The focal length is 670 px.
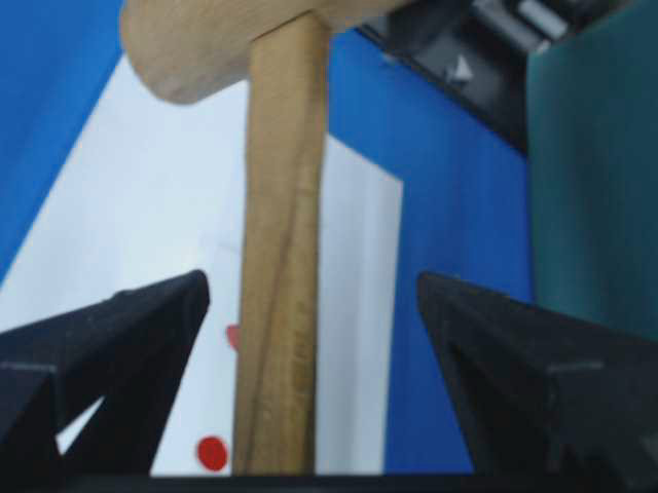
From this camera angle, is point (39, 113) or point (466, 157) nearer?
point (39, 113)

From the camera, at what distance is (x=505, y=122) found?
65.8 cm

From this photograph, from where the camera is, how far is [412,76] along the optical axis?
60.2 cm

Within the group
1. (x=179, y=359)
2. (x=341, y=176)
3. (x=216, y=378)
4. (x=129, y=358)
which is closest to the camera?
(x=129, y=358)

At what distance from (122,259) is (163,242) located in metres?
0.027

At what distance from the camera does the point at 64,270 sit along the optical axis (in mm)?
314

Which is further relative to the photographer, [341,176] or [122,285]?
[341,176]

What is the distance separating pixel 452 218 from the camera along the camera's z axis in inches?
21.18

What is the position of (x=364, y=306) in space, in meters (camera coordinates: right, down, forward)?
(0.025, 0.032, 0.428)

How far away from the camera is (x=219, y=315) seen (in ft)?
1.083

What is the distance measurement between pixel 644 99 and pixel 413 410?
13.61 inches

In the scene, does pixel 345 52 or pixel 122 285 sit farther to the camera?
pixel 345 52

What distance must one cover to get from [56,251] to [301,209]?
0.237 m

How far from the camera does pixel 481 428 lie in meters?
0.120

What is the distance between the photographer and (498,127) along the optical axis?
2.115 ft

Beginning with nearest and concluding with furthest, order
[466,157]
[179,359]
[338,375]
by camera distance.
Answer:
[179,359], [338,375], [466,157]

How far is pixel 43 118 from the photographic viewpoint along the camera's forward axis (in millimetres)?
348

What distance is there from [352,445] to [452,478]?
0.315 m

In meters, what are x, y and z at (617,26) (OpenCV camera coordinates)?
(0.281, -0.221, 0.641)

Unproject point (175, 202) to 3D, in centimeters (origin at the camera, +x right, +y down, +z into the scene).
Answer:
(-8.3, -3.0, 37.3)

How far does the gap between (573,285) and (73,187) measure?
38.1 cm

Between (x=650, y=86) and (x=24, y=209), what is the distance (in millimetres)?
498

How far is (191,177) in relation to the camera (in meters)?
0.389
